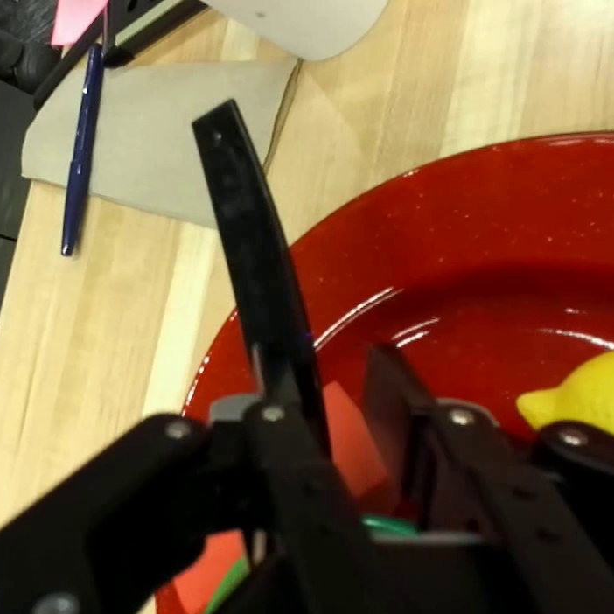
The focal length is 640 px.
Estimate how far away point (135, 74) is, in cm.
38.5
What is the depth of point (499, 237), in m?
0.195
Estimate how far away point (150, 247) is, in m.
0.341
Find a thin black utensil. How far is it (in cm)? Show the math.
Position in the image: (254, 243)
Endpoints: (234, 288), (295, 273)
Size in pixels = √((295 - 234)² + (288 - 273)²) = 63 px
Actual size ≈ 1.6 cm
Distance from the camera = focal length × actual size / size in pixels = 640 × 1.6 / 63 = 16.3 cm
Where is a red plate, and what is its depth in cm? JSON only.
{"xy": [561, 247], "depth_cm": 18.3}
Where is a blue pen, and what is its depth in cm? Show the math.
Position in the image: (94, 68)
Endpoints: (69, 255), (96, 43)
Size in pixels = √((96 - 69)² + (255 - 43)²) = 214 px
Actual size ≈ 14.1 cm
Distance from the camera = focal length × actual size / size in pixels = 640 × 14.1 / 214 = 42.2 cm
